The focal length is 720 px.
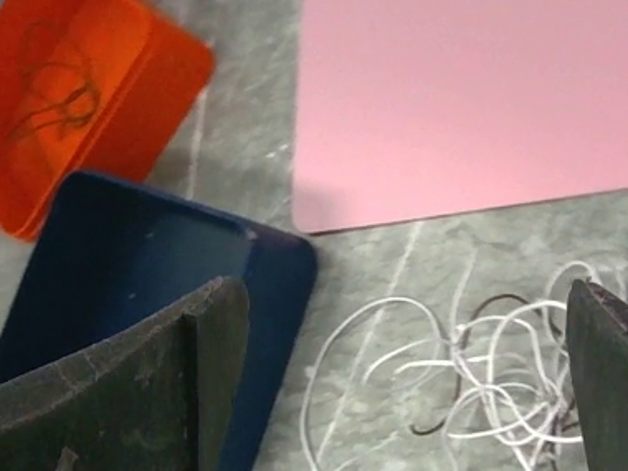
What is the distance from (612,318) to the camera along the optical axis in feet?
0.356

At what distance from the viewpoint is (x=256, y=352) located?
0.415 meters

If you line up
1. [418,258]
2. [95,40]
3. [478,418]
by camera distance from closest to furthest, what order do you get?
[478,418] < [418,258] < [95,40]

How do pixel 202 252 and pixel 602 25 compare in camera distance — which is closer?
pixel 602 25

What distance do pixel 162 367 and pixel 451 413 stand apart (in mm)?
287

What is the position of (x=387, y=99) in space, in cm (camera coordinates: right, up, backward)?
(4.6, 8.3, -43.4)

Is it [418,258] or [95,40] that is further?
[95,40]

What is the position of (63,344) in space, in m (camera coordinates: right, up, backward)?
(-0.170, -0.075, -0.535)

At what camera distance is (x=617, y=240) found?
33.6 cm

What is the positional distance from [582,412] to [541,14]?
0.313 m

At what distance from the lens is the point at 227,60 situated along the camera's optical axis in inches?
20.75

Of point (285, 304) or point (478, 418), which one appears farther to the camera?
point (285, 304)

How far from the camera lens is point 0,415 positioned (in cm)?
8.4

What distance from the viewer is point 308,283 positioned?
43.3cm

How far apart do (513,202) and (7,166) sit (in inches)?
17.72

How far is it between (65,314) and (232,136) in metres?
0.169

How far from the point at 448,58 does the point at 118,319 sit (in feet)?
0.964

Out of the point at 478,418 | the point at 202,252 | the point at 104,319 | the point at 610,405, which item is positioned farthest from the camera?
the point at 104,319

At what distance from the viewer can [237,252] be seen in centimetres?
47.8

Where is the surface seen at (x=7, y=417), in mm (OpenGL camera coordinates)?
(-32, -19, -83)

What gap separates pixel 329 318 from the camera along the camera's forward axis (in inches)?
16.81

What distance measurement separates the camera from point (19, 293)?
1.655 feet
